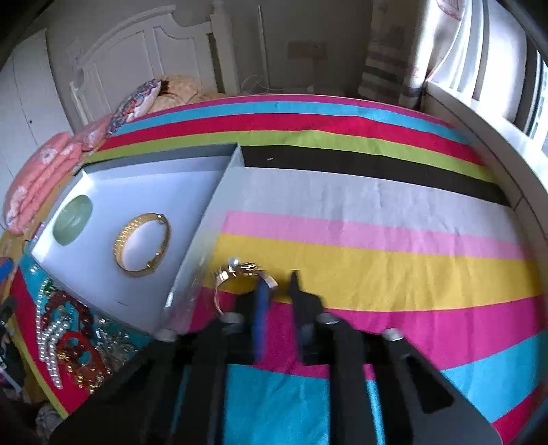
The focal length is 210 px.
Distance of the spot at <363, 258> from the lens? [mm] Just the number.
134
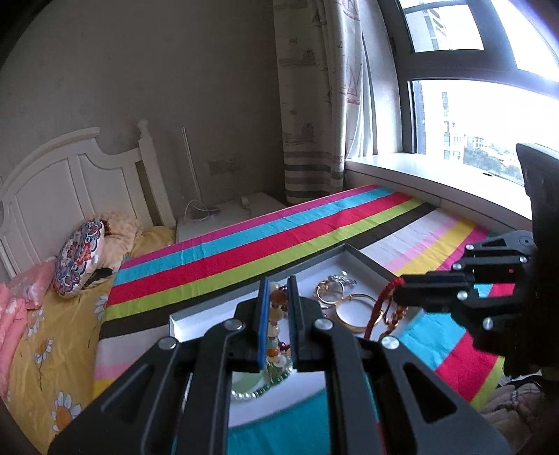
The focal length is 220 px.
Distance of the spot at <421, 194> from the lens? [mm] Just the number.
510
